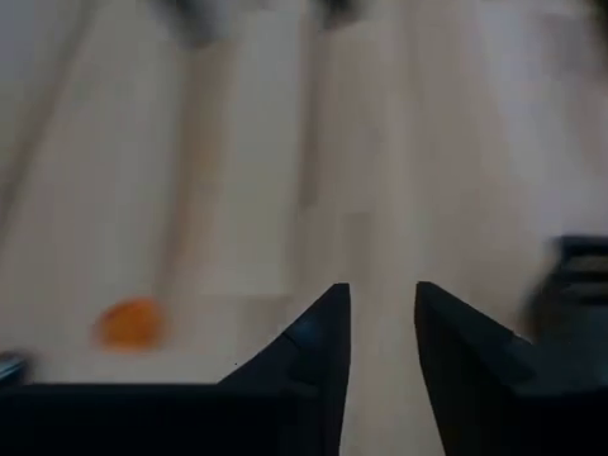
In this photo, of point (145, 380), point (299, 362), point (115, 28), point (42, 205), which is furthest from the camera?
point (115, 28)

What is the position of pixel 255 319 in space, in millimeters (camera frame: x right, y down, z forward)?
(-22, 43, 194)

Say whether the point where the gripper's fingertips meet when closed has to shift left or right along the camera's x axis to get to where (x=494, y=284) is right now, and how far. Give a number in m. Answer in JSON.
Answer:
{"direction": "right", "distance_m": 0.078}

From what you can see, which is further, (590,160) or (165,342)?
(590,160)

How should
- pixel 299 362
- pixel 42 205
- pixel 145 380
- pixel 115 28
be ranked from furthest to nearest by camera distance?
pixel 115 28 → pixel 42 205 → pixel 145 380 → pixel 299 362

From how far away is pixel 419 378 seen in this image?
18.3 centimetres

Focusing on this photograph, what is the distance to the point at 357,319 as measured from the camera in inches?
7.67

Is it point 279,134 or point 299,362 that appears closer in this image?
point 299,362

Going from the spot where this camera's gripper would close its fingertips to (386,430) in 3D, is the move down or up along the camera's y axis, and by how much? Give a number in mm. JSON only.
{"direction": "down", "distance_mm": 68}

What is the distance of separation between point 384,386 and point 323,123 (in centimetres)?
15.1

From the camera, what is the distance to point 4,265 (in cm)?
20.2

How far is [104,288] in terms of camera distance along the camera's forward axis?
0.651 feet

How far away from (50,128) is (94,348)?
5.01 inches

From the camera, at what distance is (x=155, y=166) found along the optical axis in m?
0.229

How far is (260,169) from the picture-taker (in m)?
0.231

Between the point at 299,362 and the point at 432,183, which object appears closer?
the point at 299,362

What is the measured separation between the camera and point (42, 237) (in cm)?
20.9

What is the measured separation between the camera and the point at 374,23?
0.951ft

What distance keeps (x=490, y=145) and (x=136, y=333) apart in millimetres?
221

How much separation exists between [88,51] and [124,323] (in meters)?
0.177

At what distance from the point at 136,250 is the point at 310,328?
154mm

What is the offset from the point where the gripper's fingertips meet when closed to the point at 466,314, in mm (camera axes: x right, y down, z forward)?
(12, -1, -26)

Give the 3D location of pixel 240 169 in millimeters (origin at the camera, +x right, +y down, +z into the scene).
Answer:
(-34, -32, 230)

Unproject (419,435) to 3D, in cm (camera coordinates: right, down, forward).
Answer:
(5.0, 8.9, 17.3)

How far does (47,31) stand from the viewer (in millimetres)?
270

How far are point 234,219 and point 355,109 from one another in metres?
0.103

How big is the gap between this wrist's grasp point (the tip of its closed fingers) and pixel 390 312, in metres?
0.094
